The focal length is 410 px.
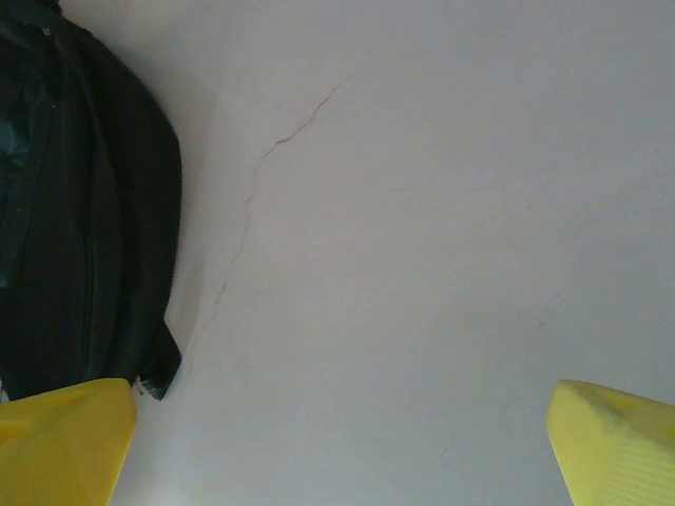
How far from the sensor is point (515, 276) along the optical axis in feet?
0.56

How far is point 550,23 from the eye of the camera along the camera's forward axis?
16.5 centimetres

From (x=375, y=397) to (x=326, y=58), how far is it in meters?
0.18

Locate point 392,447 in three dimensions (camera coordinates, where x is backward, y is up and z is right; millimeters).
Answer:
(-196, -94, 28)

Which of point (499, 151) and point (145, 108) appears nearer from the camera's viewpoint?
point (499, 151)

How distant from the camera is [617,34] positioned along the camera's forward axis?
0.502ft

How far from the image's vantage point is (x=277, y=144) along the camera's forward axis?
0.789 ft

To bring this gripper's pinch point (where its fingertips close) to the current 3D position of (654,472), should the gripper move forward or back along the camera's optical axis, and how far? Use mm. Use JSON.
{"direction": "back", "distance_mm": 30}

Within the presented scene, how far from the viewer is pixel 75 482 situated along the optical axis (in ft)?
0.25

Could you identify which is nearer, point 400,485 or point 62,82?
point 400,485

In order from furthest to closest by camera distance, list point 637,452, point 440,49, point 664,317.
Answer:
point 440,49, point 664,317, point 637,452

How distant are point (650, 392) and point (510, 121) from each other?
11.4cm

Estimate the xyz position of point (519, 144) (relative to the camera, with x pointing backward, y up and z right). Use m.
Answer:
(-0.170, 0.044, 0.077)

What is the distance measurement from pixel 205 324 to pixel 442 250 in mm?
164

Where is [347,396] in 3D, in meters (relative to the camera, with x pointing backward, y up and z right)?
(-0.211, -0.074, 0.007)

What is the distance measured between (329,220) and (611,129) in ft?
0.42

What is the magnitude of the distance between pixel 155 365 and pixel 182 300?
5.3 cm

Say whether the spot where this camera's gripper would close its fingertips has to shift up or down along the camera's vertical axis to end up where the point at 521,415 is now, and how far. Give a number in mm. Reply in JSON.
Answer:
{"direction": "down", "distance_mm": 33}

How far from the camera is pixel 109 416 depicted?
85mm

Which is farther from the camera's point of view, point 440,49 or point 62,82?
point 62,82

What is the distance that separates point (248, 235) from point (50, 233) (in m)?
0.13

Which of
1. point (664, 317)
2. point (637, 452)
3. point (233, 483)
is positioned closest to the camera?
point (637, 452)

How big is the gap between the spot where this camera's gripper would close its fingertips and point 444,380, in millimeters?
104

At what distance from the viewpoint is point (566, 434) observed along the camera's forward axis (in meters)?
0.09

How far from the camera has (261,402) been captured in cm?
24.2

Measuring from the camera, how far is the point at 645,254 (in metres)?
0.15

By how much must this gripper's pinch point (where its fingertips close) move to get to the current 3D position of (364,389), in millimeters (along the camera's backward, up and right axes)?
(-112, -35, 13)
